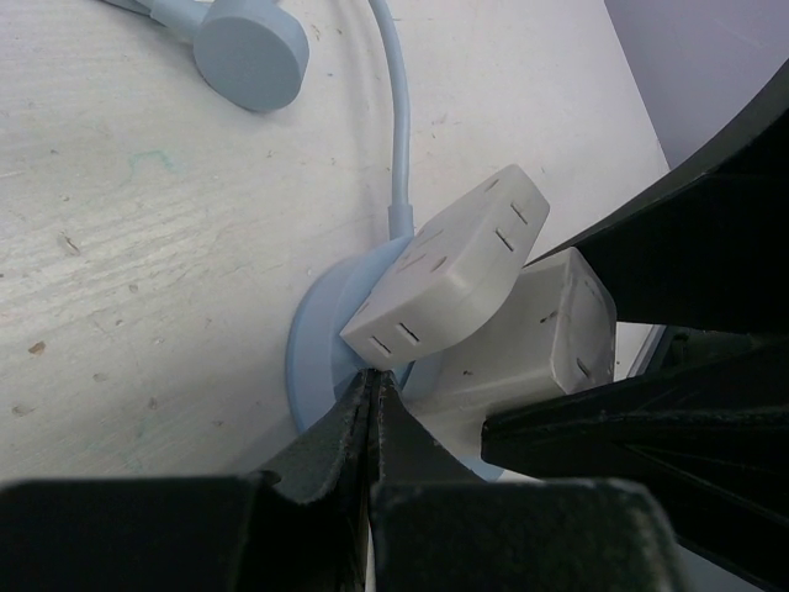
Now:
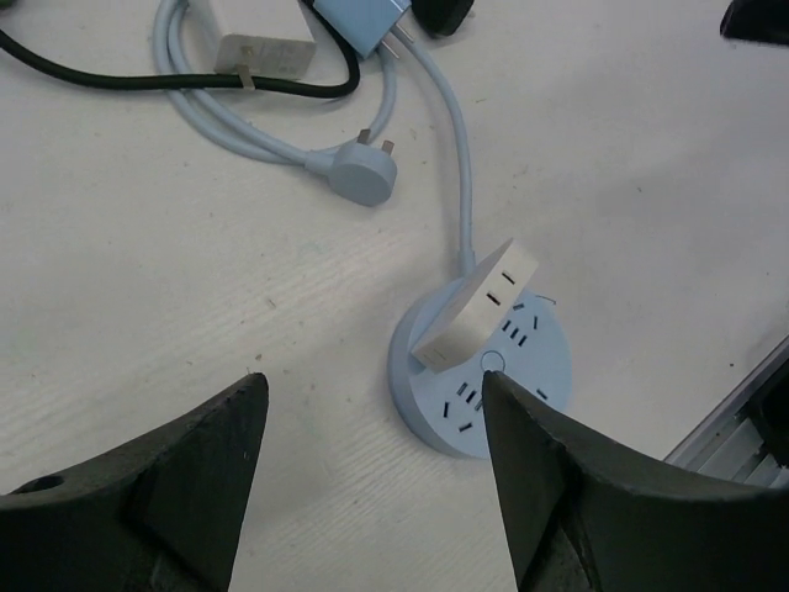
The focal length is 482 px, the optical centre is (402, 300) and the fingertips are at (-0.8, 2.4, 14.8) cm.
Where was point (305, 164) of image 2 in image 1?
[150, 10]
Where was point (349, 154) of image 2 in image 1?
[239, 7]
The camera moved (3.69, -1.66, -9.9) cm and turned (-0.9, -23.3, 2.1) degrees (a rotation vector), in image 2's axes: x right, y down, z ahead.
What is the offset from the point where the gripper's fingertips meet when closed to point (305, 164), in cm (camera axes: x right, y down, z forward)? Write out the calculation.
Same point in image 1: (150, 10)
Lens distortion: small
Corrected for the turn = (150, 10) rotated by (0.9, 23.3, -2.1) degrees = (356, 39)
Shift in y = 39 - 164 = -125 px
Pixels from centre = 39 - 300 = -261 px
Depth = (focal length * move down - pixels from centre * move ahead) / shift = (482 * (-1.66) - (-261) * (-9.9)) / (-125) = (-800.12 - 2583.9) / (-125) = -3384.02 / (-125) = 27.1 cm
Right of the camera = (x - centre x) * depth / focal length = (305 - 402) * 27.1 / 482 = -5.5 cm
Down from the camera = (y - centre y) * depth / focal length = (164 - 300) * 27.1 / 482 = -7.6 cm
From the fingertips = (right, down, depth) - fingertips = (-5.5, -7.6, 27.1) - (-0.8, 2.4, 14.8) = (-4.7, -10.0, 12.3) cm
Between the fingers? no
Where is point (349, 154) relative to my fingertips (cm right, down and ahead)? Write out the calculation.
Same point in image 1: (239, 7)
Lens distortion: small
Corrected for the turn = (239, 7) rotated by (0.9, 23.3, -2.1) degrees = (430, 15)
Shift in y = 15 - 154 = -139 px
Pixels from centre = 15 - 300 = -285 px
Depth = (focal length * move down - pixels from centre * move ahead) / shift = (482 * (-1.66) - (-285) * (-9.9)) / (-139) = (-800.12 - 2821.5) / (-139) = -3621.62 / (-139) = 26.1 cm
Right of the camera = (x - centre x) * depth / focal length = (349 - 402) * 26.1 / 482 = -2.9 cm
Down from the camera = (y - centre y) * depth / focal length = (154 - 300) * 26.1 / 482 = -7.9 cm
From the fingertips = (right, down, depth) - fingertips = (-2.9, -7.9, 26.1) - (-0.8, 2.4, 14.8) = (-2.1, -10.3, 11.3) cm
Between the fingers? no
